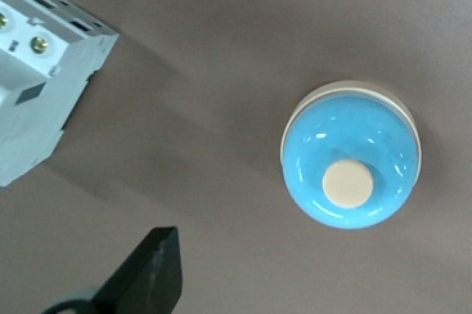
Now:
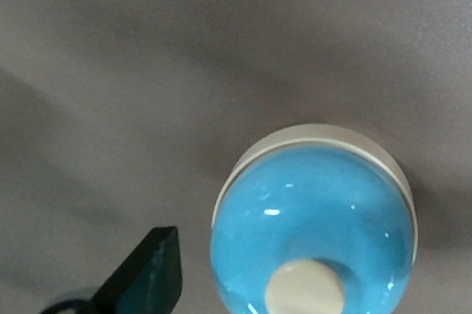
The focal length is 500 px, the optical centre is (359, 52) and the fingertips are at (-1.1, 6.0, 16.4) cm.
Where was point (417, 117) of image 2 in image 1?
[421, 76]
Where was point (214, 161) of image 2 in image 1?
[278, 107]
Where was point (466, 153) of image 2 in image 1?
[455, 101]
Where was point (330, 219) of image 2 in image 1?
[363, 139]
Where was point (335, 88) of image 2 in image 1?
[364, 55]
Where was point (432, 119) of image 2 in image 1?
[431, 77]
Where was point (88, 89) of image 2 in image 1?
[194, 55]
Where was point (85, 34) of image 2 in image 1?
[194, 17]
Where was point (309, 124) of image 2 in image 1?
[346, 80]
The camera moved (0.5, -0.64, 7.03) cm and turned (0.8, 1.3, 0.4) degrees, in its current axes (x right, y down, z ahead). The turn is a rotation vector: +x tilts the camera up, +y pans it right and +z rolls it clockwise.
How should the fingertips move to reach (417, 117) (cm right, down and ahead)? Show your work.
Match in image 1: (421, 76)
Lens distortion: small
With the camera's turn undone = (421, 76) rotated by (-0.8, -1.3, -0.4) degrees = (410, 83)
Disparity in y = 83 - 117 = -34 px
Pixels from centre = 83 - 52 = 31 px
Depth = (focal length · move down - pixels from centre · move ahead) / disparity = (500 · (-0.64) - 31 · 7.03) / (-34) = (-320 - 217.93) / (-34) = -537.93 / (-34) = 15.8 cm
Right of the camera = (x - centre x) · depth / focal length = (417 - 359) · 15.8 / 500 = 1.8 cm
Down from the camera = (y - centre y) · depth / focal length = (117 - 52) · 15.8 / 500 = 2.1 cm
From the fingertips = (right, down, depth) - fingertips = (1.8, 2.1, 15.8) - (-1.1, 6.0, 16.4) = (2.9, -3.9, -0.6) cm
Between the fingers? no
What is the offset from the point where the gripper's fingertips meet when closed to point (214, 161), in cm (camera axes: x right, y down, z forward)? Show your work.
Match in image 1: (278, 107)
Lens distortion: small
With the camera's turn undone = (278, 107) rotated by (-0.8, -1.3, -0.4) degrees = (267, 115)
Disparity in x = 267 - 214 = 53 px
Pixels from centre = 267 - 359 = -92 px
Depth = (focal length · move right - pixels from centre · move ahead) / disparity = (500 · 0.5 - (-92) · 7.03) / 53 = (250 - (-646.76)) / 53 = 896.76 / 53 = 16.9 cm
Right of the camera = (x - centre x) · depth / focal length = (214 - 359) · 16.9 / 500 = -4.9 cm
Down from the camera = (y - centre y) · depth / focal length = (161 - 52) · 16.9 / 500 = 3.7 cm
From the fingertips = (right, down, depth) - fingertips = (-4.9, 3.7, 16.9) - (-1.1, 6.0, 16.4) = (-3.8, -2.3, 0.5) cm
Between the fingers? no
